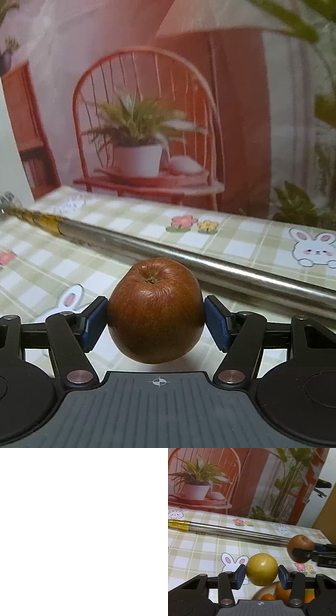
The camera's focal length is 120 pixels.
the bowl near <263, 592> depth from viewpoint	21 cm.
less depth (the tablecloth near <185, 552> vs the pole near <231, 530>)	The tablecloth.
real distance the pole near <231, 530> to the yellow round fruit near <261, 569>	23 cm.
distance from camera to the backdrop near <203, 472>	48 cm.
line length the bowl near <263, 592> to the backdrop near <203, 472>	55 cm.
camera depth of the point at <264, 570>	12 cm.
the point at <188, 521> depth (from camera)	31 cm.
